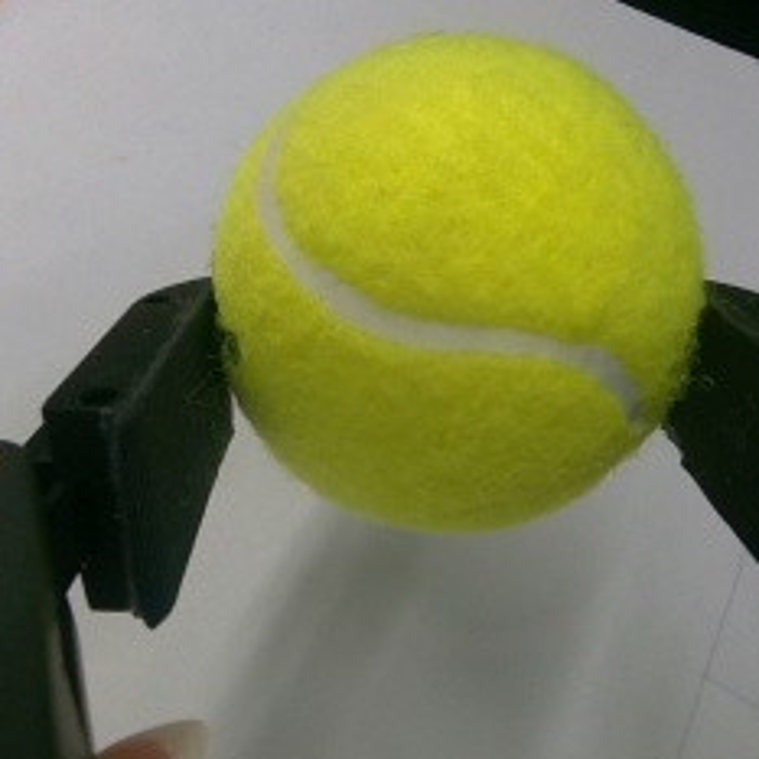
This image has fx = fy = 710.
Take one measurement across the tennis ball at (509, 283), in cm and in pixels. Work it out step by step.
True size: about 5.3 cm
Opposite edges: (213, 283), (701, 283)
Apparent size = 701 - 213 = 488 px
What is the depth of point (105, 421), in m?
0.071
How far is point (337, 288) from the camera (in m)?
0.068
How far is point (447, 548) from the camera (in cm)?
16.6
